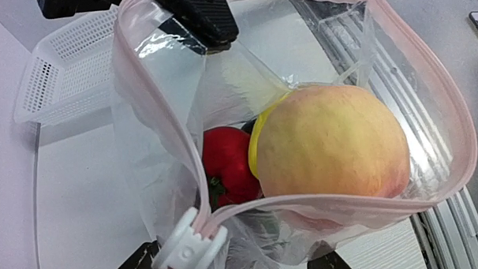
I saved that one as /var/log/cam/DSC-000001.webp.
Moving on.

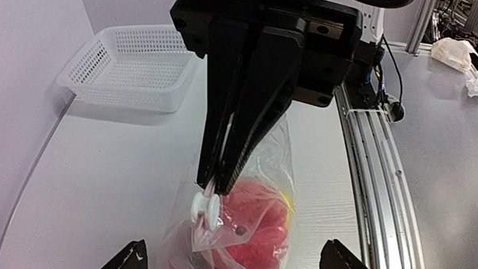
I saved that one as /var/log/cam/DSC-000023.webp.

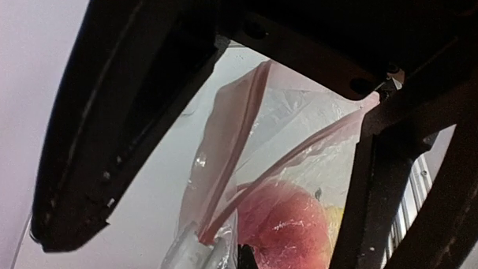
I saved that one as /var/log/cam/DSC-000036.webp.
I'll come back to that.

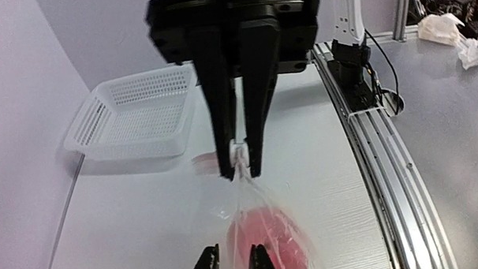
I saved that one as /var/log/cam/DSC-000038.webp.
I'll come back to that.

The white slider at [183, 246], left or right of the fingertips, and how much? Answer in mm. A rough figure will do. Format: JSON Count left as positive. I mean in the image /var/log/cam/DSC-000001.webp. {"left_mm": 14}
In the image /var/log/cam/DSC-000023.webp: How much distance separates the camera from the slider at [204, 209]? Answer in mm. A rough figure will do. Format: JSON {"value_mm": 113}
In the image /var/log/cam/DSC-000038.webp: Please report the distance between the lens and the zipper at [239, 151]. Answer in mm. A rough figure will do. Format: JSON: {"value_mm": 141}
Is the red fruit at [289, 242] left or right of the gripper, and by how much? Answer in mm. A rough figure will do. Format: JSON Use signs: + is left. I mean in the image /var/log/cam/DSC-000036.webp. {"left_mm": -26}
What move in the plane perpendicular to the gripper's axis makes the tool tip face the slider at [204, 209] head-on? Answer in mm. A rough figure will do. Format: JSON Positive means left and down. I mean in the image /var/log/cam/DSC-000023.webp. {"left_mm": 13, "down_mm": -3}
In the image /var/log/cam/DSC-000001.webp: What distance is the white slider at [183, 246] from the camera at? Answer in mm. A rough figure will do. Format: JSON {"value_mm": 68}
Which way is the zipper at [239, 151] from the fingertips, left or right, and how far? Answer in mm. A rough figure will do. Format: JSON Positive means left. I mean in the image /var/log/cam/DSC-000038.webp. {"left_mm": -3}
